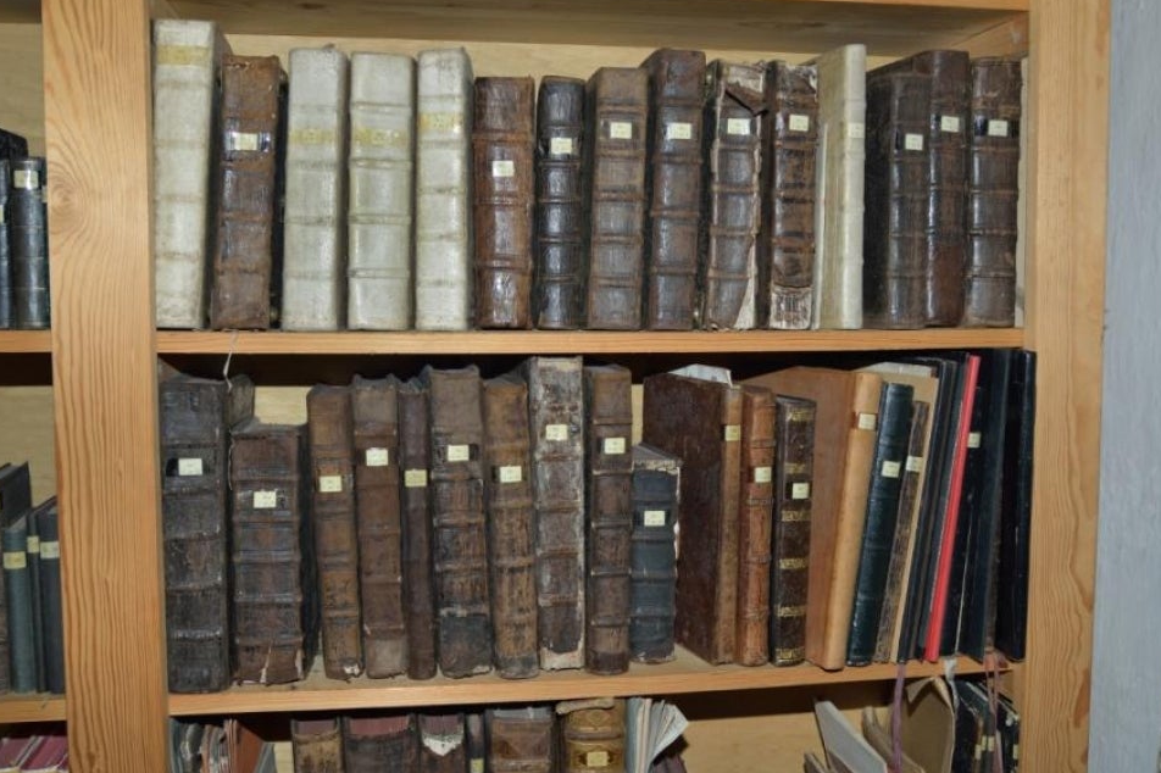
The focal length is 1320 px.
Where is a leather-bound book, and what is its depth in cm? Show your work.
Pixel: (198, 521)
Edges: (194, 691), (198, 378)
Size in pixels = sqrt((198 - 194)^2 + (691 - 378)^2) = 313 px
Physical size: about 32.6 cm
Distance = focal length * physical size / size in pixels = 1320 * 32.6 / 313 = 137.5 cm
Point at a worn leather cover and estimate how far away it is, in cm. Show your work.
Pixel: (457, 521)
Edges: (451, 370), (464, 677)
Size in pixels = sqrt((464 - 451)^2 + (677 - 370)^2) = 307 px
Physical size: about 32.8 cm
Distance = focal length * physical size / size in pixels = 1320 * 32.8 / 307 = 141.0 cm
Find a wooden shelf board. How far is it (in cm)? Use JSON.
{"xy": [566, 3], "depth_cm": 144.4}
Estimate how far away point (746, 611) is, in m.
1.458
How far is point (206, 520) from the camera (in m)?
1.370
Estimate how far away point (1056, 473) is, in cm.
146.9
